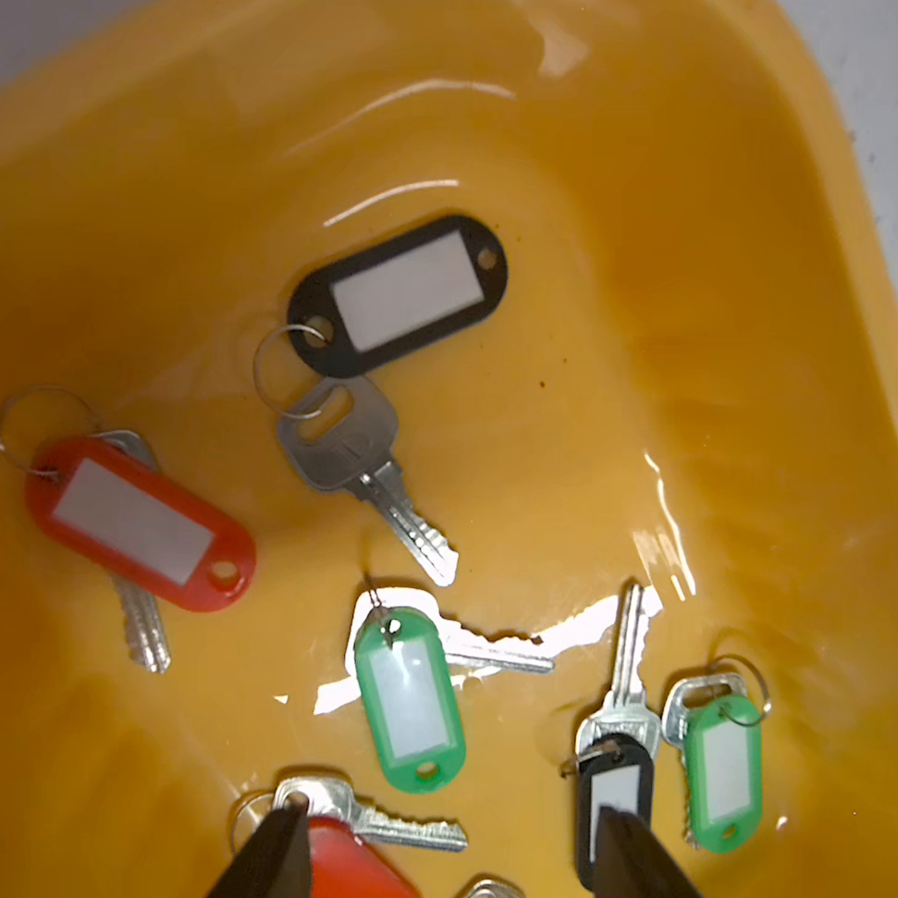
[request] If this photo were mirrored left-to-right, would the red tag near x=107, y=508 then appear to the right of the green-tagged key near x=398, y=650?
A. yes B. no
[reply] A
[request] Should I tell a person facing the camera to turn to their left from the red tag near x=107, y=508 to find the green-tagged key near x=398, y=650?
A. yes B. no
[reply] A
